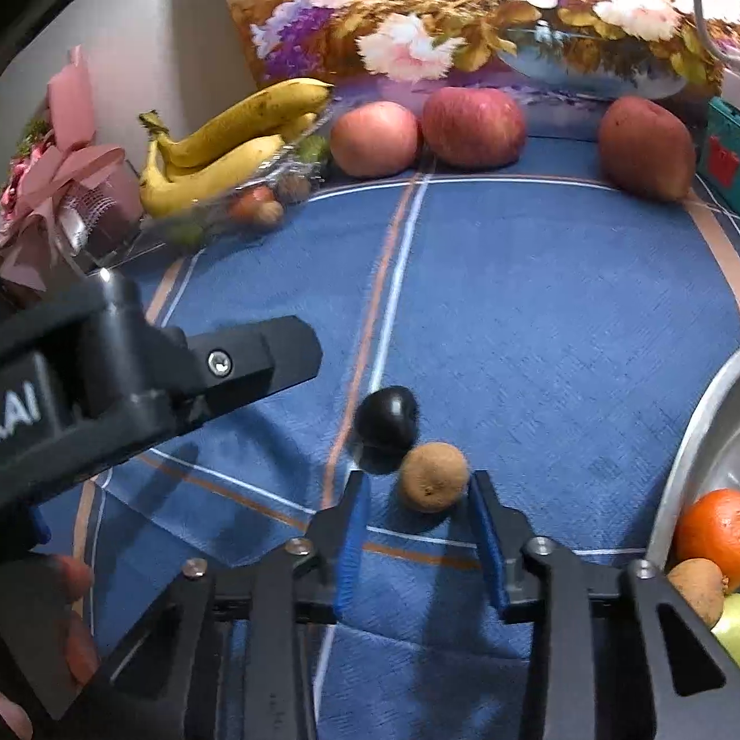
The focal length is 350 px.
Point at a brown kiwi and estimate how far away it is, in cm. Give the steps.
Pixel: (432, 477)
Edges: (430, 513), (437, 441)
Size in the image = √((437 − 430)² + (513 − 441)²) = 72 px
Real size ≈ 2.6 cm
Distance from the camera = focal length × real size / size in the image = 350 × 2.6 / 72 = 12.6 cm
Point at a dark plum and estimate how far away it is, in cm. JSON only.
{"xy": [387, 423], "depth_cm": 13.2}
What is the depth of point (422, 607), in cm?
11.6
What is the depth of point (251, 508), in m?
0.146
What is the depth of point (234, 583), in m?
0.066
